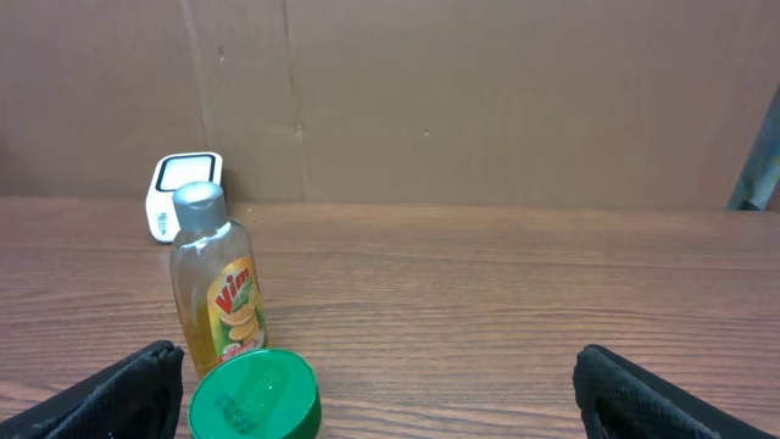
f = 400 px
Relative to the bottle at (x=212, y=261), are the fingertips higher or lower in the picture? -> lower
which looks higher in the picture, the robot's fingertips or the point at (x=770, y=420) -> the robot's fingertips
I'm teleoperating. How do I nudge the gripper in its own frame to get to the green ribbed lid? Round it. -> 7 centimetres left / 10 centimetres down / 8 centimetres forward
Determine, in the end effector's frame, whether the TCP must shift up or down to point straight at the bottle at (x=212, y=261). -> down
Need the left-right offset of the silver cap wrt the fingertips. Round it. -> 12 centimetres left
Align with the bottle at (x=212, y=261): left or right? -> left
